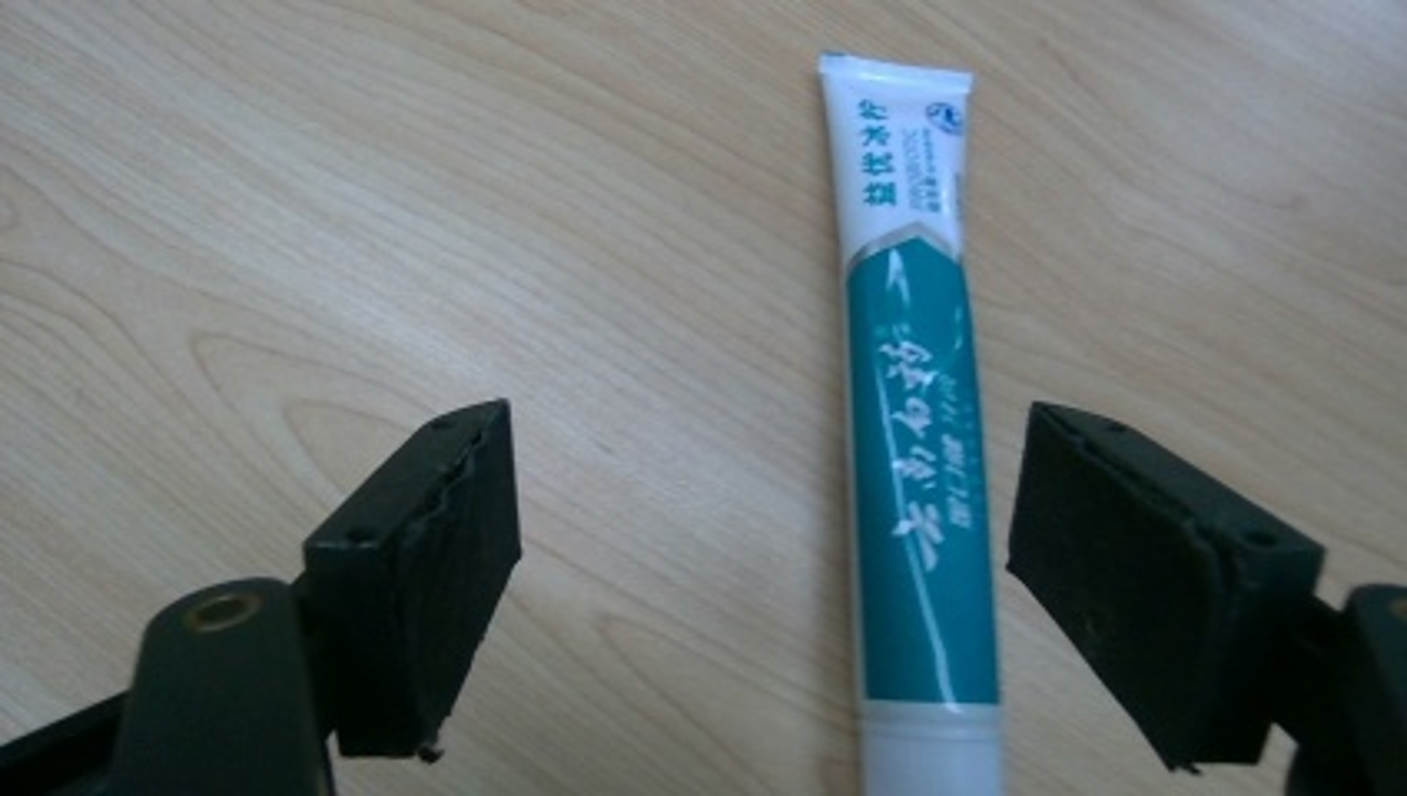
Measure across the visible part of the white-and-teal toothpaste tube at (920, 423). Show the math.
Physical span ≈ 3.1 cm
Edge pixels: (850, 427), (980, 421)
Apparent span = √((980 − 850)² + (427 − 421)²) = 130 px
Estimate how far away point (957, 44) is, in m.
0.231
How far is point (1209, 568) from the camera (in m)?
0.066
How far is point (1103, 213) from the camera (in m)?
0.218
